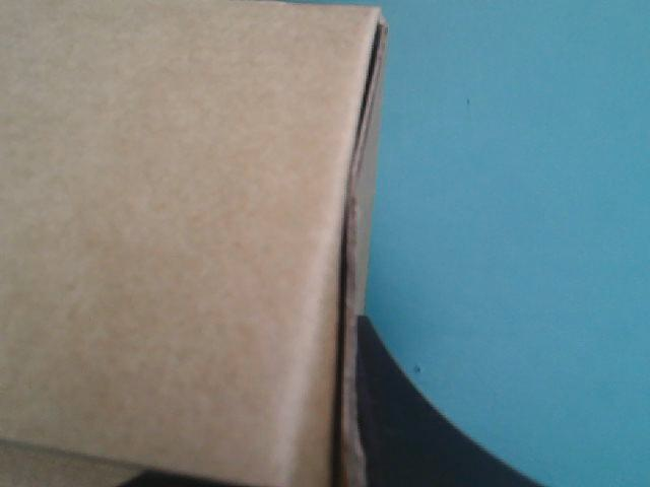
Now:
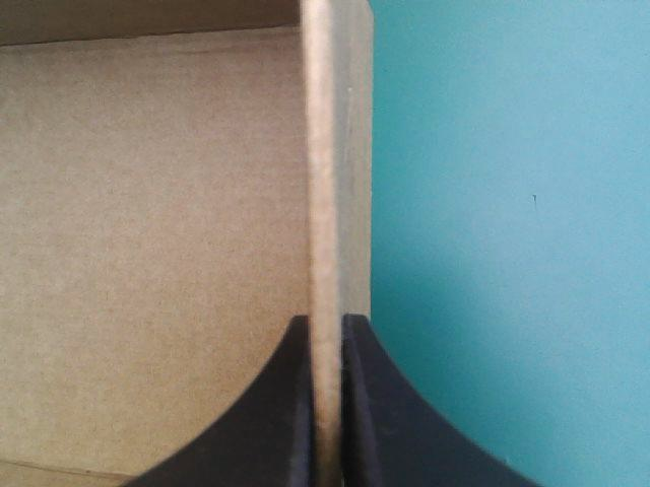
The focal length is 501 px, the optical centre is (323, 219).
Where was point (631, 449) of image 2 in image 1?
[541, 365]
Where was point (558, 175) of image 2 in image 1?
[493, 81]
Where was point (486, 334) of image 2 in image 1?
[408, 251]
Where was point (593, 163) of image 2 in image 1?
[529, 72]
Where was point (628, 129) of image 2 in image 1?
[565, 37]
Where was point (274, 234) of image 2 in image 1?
[230, 102]
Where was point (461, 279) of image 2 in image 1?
[385, 191]
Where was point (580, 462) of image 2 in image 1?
[493, 378]
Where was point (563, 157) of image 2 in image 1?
[499, 62]
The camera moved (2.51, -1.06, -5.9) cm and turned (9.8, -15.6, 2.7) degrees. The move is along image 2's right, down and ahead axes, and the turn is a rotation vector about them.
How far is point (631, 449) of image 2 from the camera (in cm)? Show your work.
Match in image 1: (541, 365)
Lens distortion: small
With the camera's turn undone = (541, 365) rotated by (-9.8, 15.6, -2.7) degrees = (769, 487)
Parallax in x = 769 - 631 = 138 px
Pixels from centre = 769 - 323 = 446 px
Depth = (focal length * move right - pixels from centre * move ahead) / parallax = (501 * 2.51 - 446 * (-5.9)) / 138 = (1257.51 - (-2631.4)) / 138 = 3888.91 / 138 = 28.2 cm
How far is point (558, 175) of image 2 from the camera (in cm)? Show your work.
Match in image 1: (493, 81)
Lens distortion: small
With the camera's turn undone = (493, 81) rotated by (-9.8, 15.6, -2.7) degrees = (650, 146)
Parallax in x = 650 - 558 = 92 px
Pixels from centre = 650 - 323 = 327 px
Depth = (focal length * move right - pixels from centre * move ahead) / parallax = (501 * 2.51 - 327 * (-5.9)) / 92 = (1257.51 - (-1929.3)) / 92 = 3186.81 / 92 = 34.6 cm
